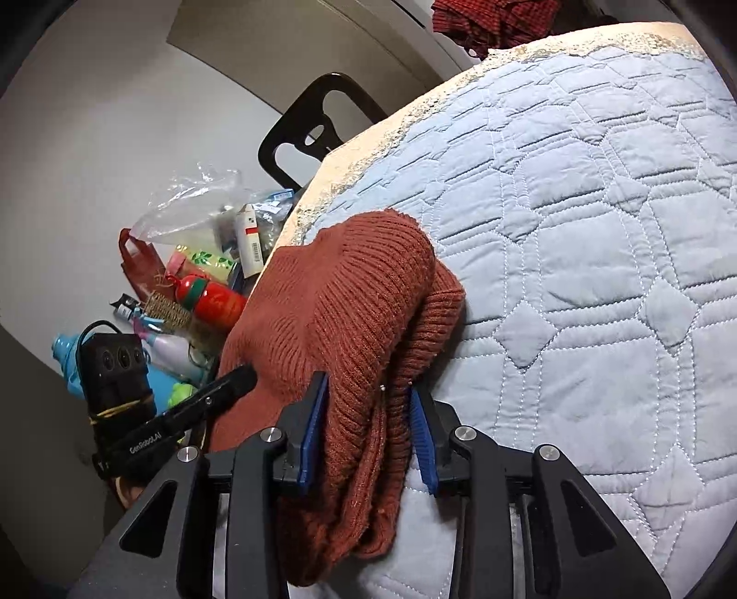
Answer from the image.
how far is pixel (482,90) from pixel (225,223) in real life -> around 494 millimeters
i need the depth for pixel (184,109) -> around 685 millimeters
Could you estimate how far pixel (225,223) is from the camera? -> around 483 millimeters
